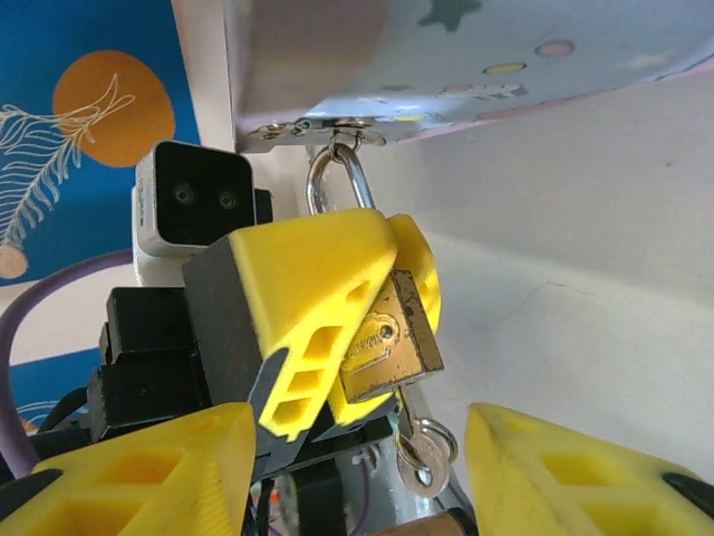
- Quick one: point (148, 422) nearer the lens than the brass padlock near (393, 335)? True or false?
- false
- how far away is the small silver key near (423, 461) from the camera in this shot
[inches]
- The depth is 4.0 inches.
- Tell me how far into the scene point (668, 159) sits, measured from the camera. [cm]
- Somewhere near 9.2 centimetres.
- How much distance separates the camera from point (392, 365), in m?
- 0.103 metres, roughly.
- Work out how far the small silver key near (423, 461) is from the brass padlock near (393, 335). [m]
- Best guess: 0.030 metres.
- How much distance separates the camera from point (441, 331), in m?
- It's roughly 0.234 metres from the lens.
